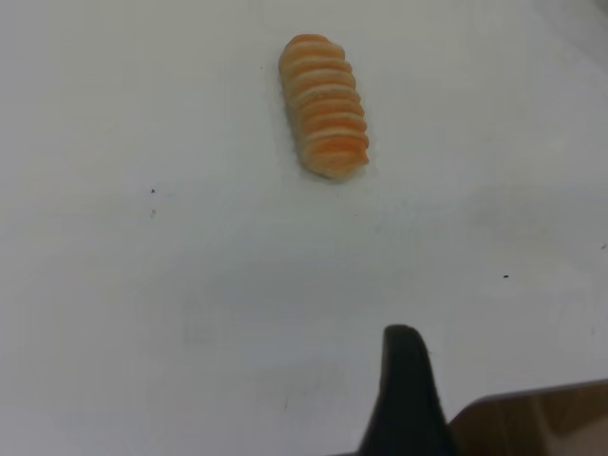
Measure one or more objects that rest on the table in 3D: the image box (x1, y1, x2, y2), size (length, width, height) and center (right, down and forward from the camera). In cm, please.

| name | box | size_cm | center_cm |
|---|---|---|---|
| brown bread roll | [279, 34, 369, 180] | [13.8, 6.0, 4.1] | [1.7, -10.4, 51.0] |

